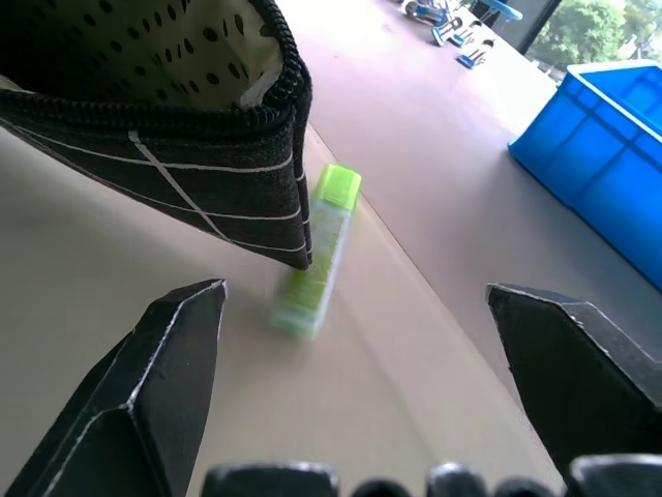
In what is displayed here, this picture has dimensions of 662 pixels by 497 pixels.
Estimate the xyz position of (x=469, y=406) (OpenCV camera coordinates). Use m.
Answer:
(0.067, 0.074, 0.191)

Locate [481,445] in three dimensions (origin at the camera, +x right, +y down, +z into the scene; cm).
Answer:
(6.9, 8.7, 17.9)

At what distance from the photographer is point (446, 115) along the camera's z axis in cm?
38.1

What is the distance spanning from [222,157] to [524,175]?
1.127 feet

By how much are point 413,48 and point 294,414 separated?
0.427 metres

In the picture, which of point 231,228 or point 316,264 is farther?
point 316,264

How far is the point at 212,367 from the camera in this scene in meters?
0.089

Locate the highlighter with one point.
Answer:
[318,252]

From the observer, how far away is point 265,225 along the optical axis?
133 millimetres

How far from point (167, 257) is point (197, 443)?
0.118m

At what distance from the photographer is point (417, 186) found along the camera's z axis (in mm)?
294

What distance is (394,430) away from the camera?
171mm

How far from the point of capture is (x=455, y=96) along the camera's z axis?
1.359 feet

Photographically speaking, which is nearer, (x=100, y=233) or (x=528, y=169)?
(x=100, y=233)

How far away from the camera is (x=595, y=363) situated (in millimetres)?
65

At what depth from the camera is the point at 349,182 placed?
25.7 centimetres

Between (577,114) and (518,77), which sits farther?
(518,77)

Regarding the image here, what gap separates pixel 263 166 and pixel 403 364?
0.135 meters
